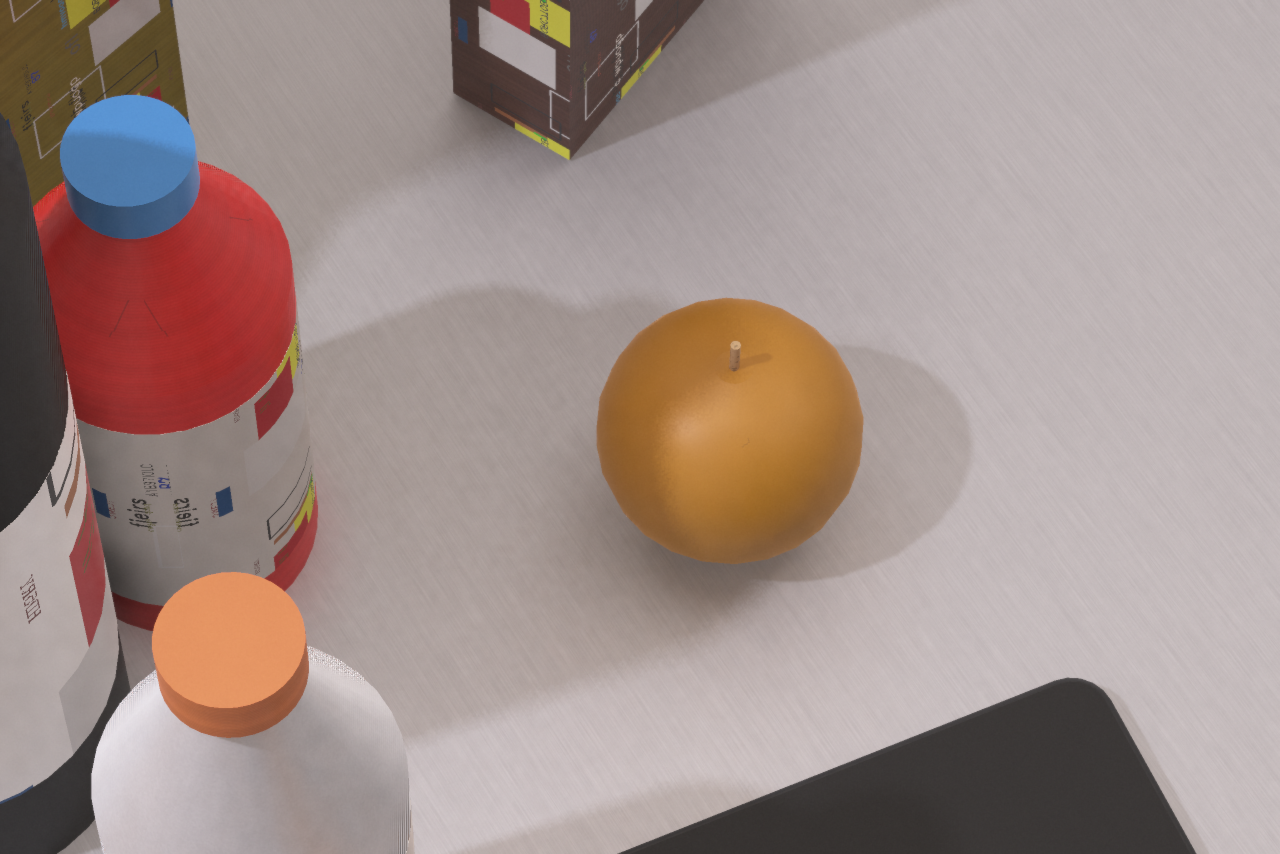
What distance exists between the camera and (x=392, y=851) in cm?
84.5

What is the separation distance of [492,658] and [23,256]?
0.809 ft

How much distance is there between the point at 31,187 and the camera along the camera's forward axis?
103.7 centimetres

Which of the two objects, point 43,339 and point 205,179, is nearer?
point 43,339

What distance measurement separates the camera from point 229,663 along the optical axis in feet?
2.592

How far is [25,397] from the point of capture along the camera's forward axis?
839 mm

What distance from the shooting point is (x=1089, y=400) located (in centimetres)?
106.5

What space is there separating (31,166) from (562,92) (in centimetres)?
14.3

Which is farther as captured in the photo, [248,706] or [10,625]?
[10,625]

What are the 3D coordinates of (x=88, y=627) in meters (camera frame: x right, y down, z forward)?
(-0.127, 0.046, 0.935)

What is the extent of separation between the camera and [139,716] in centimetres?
82.6

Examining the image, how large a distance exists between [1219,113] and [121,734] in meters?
0.412

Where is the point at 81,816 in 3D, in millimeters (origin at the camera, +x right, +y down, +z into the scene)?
(-136, 95, 990)

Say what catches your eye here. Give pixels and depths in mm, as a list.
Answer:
- bottle (178, 357): 922 mm

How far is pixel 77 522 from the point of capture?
2.962 feet

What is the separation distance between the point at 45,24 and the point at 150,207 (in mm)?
118

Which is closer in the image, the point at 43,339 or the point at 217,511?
the point at 43,339

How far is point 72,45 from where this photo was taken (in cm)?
100.9
